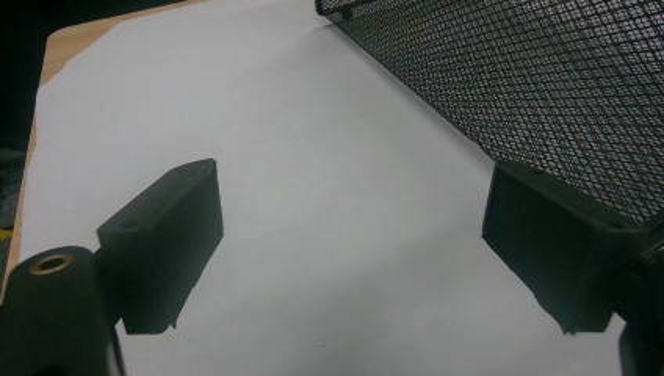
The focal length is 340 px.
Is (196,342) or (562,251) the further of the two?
(196,342)

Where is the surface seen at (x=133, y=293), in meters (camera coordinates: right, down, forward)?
(-0.041, 0.022, 0.069)

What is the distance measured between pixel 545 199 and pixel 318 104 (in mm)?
194

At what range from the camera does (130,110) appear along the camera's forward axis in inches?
10.25

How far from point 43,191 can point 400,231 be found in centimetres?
21.5

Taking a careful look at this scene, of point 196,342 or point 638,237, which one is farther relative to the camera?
point 196,342

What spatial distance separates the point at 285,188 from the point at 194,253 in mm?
113

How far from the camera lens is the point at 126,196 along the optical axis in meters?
0.200

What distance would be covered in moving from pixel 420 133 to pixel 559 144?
8.4 cm

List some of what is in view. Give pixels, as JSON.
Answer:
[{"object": "mesh basket", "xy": [541, 86]}]

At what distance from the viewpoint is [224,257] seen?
16.9 cm

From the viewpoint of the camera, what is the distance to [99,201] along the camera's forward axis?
19.9cm

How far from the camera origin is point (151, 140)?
23.5 centimetres

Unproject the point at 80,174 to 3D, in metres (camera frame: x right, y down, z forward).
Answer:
(-0.160, -0.009, 0.215)

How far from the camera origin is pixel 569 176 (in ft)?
0.626

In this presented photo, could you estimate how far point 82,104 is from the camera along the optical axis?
0.271 m

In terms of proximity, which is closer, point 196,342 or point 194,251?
point 194,251

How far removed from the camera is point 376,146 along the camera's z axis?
0.719ft
